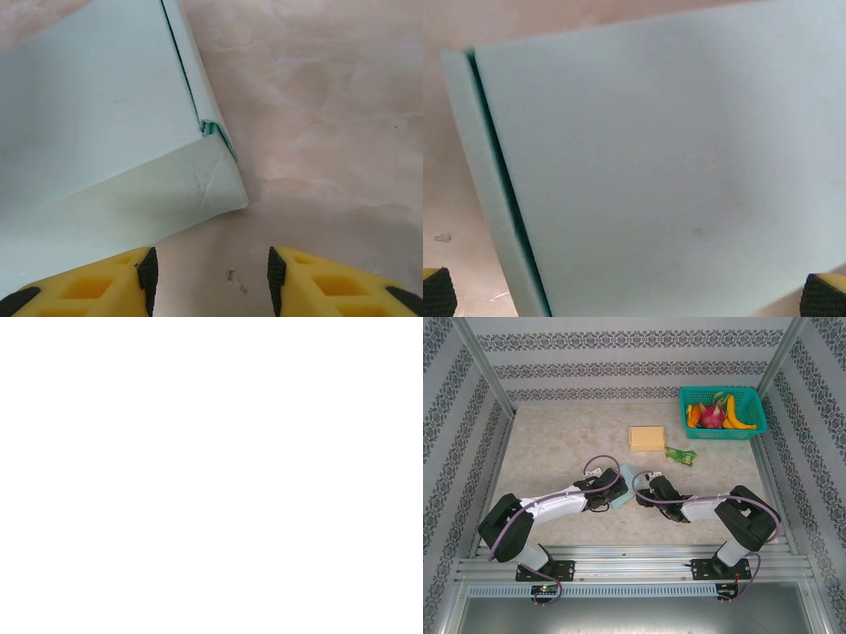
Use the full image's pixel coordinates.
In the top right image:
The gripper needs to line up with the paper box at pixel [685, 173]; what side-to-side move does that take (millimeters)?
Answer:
17 mm to the right
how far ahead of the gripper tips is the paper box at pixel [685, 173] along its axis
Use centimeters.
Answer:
2.7 cm
